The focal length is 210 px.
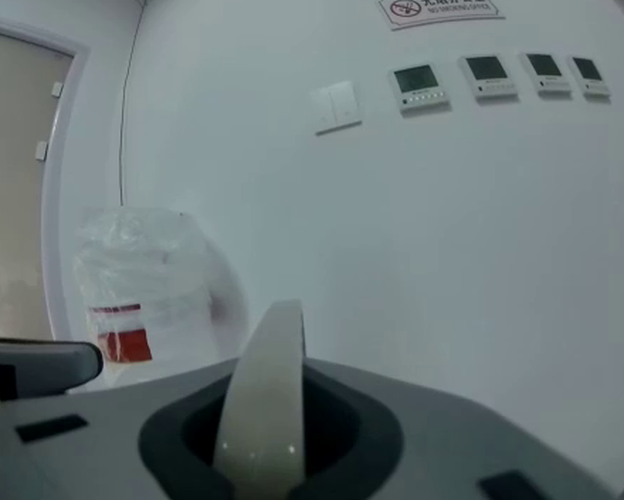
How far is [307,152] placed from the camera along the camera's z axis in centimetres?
37.6

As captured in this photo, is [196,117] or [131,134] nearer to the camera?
[196,117]

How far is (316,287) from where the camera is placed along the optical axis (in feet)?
1.238

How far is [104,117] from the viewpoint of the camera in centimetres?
61.7

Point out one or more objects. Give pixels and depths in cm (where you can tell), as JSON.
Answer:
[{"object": "white wall sign", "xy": [438, 6]}, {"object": "plain switch plate", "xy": [335, 108], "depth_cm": 35.5}]

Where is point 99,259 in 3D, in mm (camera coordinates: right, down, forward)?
(-318, 14, 227)

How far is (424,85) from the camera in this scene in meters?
0.301

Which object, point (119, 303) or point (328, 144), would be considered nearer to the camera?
point (119, 303)

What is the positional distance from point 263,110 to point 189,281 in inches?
15.15

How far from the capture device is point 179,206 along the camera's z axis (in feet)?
1.609

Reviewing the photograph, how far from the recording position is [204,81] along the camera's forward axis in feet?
1.505

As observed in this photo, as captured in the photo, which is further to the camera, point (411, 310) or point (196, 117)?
point (196, 117)

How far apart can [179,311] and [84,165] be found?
0.912 meters

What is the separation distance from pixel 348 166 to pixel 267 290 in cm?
27.4

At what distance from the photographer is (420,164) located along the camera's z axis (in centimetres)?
31.7

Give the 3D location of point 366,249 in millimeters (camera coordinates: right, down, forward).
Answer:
(89, -1, 349)

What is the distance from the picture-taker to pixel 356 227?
1.160 ft

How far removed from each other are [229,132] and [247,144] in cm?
7.0
